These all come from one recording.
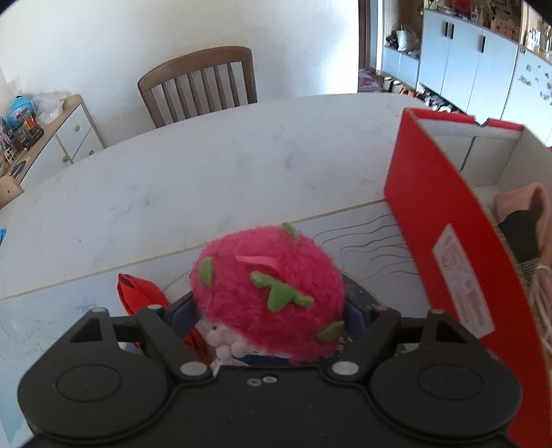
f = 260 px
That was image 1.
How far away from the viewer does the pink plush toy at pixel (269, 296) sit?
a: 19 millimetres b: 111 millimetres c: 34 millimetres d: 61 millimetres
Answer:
b
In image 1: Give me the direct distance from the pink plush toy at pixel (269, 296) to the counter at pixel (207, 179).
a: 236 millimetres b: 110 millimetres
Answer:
a
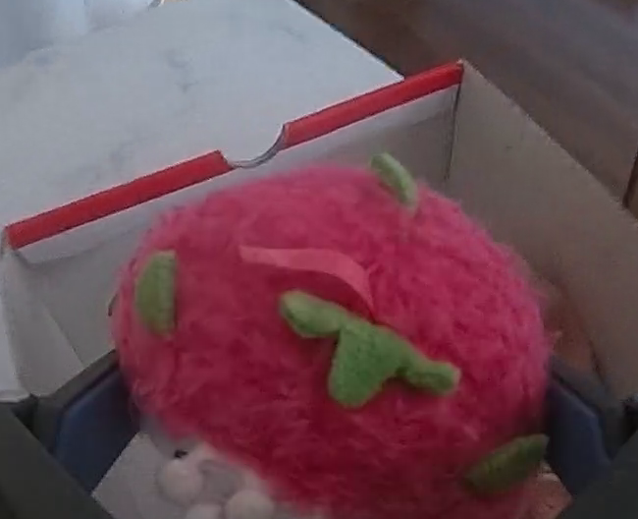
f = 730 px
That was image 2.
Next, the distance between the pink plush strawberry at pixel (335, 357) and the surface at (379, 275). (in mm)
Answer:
16 millimetres
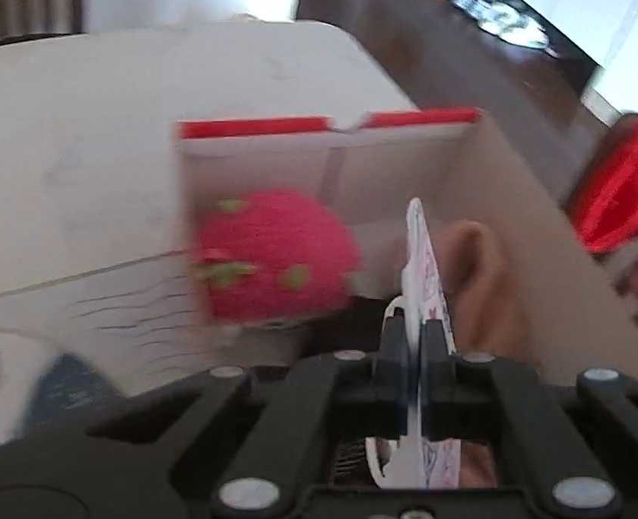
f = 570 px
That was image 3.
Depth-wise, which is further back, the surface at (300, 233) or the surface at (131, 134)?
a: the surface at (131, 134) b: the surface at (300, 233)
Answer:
a
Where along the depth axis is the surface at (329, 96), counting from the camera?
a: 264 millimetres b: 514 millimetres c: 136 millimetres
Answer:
b
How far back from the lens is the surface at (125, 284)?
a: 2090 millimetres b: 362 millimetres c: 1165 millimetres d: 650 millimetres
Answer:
b
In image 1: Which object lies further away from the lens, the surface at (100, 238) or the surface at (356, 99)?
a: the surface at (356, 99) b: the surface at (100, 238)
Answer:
a
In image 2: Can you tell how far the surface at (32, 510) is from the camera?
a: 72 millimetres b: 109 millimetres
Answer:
a
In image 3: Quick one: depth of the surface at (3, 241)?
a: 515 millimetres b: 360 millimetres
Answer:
b
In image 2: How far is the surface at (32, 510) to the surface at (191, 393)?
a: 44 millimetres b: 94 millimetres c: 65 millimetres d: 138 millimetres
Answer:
a
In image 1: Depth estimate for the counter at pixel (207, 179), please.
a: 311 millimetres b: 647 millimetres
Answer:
a
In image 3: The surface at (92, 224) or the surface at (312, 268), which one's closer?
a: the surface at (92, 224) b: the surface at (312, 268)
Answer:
b
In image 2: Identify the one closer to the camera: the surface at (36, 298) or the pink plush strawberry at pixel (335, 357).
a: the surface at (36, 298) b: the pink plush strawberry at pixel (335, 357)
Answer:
b
